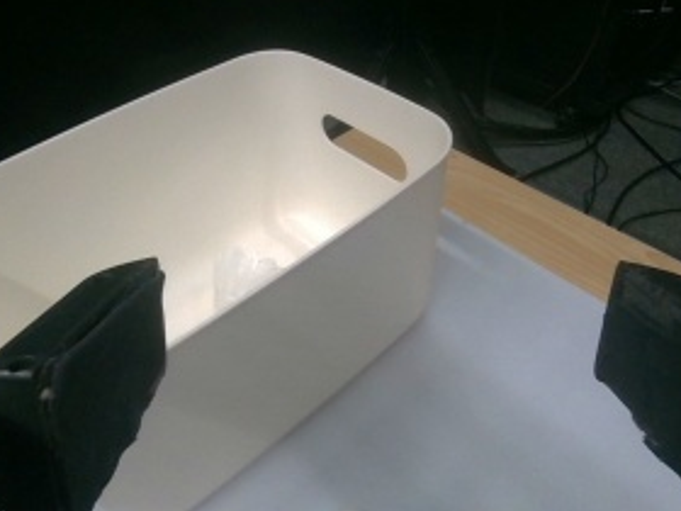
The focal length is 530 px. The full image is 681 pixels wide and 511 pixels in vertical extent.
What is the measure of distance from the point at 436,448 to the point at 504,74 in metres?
1.438

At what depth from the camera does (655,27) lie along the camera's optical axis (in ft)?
5.094

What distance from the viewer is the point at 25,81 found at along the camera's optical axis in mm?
1097

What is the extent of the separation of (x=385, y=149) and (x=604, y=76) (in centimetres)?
116.1

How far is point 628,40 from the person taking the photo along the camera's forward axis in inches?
60.04

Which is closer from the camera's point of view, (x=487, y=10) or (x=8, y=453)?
(x=8, y=453)

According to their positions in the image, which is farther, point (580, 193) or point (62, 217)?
point (580, 193)

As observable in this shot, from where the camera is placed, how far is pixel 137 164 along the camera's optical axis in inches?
13.87

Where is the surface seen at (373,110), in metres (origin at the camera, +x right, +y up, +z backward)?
(0.020, 0.091, -0.333)

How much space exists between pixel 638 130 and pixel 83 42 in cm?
153.2

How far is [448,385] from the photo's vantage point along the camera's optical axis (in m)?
0.344

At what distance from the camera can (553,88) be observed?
145.6 cm

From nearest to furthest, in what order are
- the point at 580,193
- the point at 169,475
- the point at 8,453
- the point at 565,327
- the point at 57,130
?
the point at 8,453 < the point at 169,475 < the point at 565,327 < the point at 57,130 < the point at 580,193

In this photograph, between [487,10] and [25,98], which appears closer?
[25,98]

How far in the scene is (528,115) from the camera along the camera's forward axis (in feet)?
5.481

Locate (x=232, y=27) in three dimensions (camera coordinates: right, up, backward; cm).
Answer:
(-27.4, 57.5, -133.1)

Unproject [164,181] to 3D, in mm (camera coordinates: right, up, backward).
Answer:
(-125, 53, -372)

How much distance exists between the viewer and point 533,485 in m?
0.298

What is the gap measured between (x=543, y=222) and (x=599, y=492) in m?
0.244

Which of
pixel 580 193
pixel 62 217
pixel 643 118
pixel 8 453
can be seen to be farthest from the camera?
pixel 643 118

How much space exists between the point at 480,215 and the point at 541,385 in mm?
189

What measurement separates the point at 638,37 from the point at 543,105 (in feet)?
1.032

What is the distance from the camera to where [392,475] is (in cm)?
30.6
